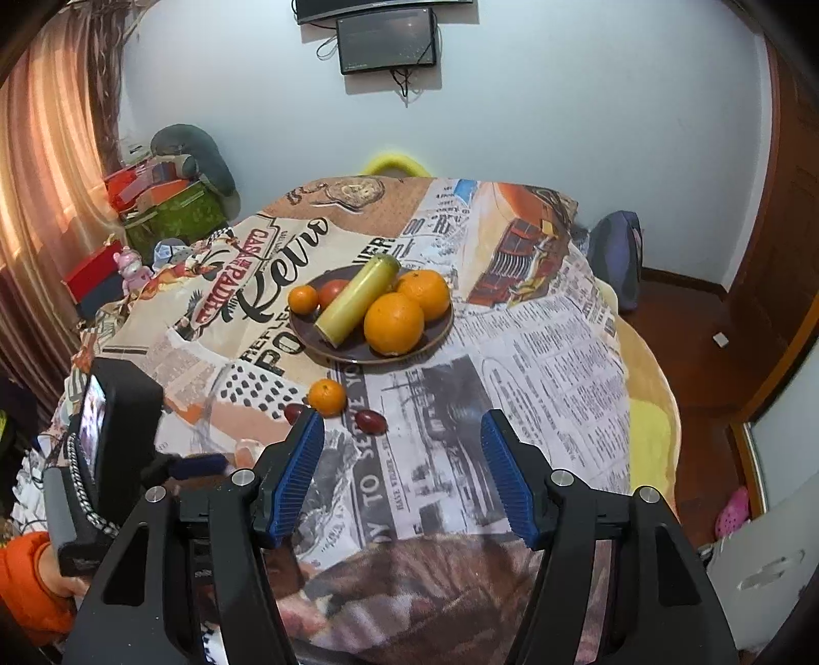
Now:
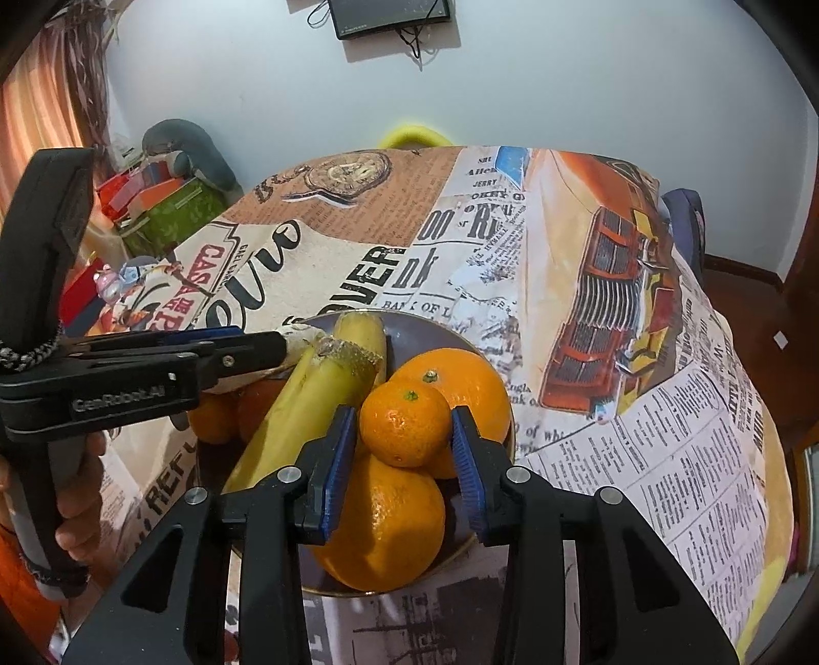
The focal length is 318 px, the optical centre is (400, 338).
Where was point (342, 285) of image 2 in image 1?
[358, 256]
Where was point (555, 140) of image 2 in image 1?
[511, 173]
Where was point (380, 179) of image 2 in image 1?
[377, 197]
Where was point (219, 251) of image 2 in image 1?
[264, 234]
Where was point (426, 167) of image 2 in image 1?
[408, 191]
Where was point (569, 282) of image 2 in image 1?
[488, 255]
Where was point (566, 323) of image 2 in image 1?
[484, 272]
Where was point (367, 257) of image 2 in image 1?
[372, 242]
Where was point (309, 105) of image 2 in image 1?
[309, 127]
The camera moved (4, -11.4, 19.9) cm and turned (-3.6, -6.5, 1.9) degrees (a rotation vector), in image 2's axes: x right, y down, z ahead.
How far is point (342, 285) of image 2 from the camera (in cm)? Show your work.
Same point in image 1: (358, 256)
Lens distortion: small
With the camera's turn undone = (358, 256) rotated by (3.6, 6.5, -1.9) degrees = (391, 236)
Disparity in x = 391 - 342 = 49 px
Pixels from centre = 391 - 400 = -9 px
Depth = (focal length · move right - pixels from centre · move ahead) / disparity = (318 · 4 - (-9) · 19.9) / 49 = (1272 - (-179.1)) / 49 = 1451.1 / 49 = 29.6 cm
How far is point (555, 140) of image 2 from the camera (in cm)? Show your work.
Same point in image 1: (511, 173)
Lens distortion: too large to triangulate
Depth ≈ 88.0 cm
